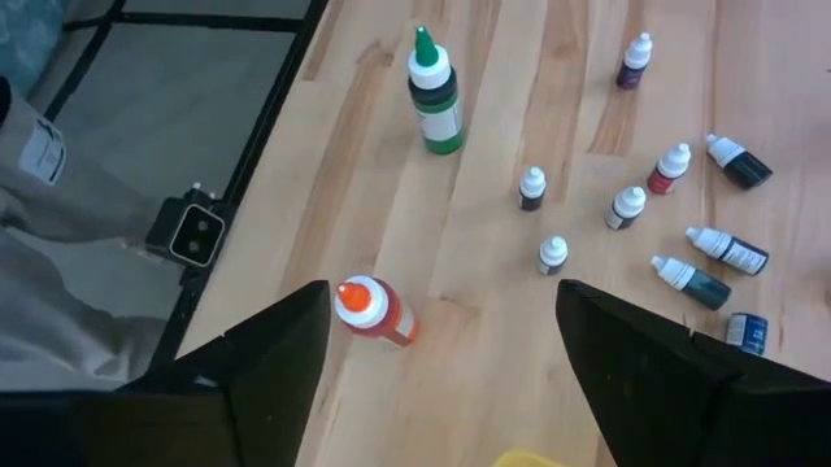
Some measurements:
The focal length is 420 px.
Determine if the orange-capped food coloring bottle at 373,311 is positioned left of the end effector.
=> yes
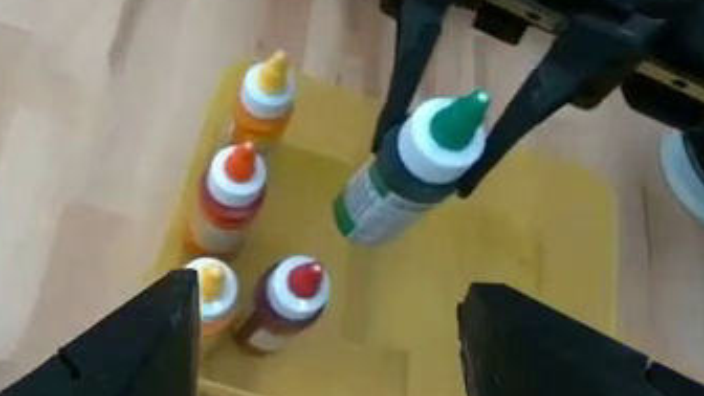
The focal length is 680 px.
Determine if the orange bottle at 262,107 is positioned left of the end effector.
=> yes
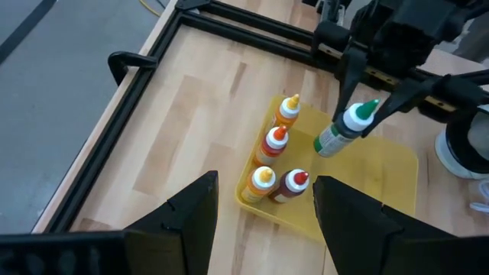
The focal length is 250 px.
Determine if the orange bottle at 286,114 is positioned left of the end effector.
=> no
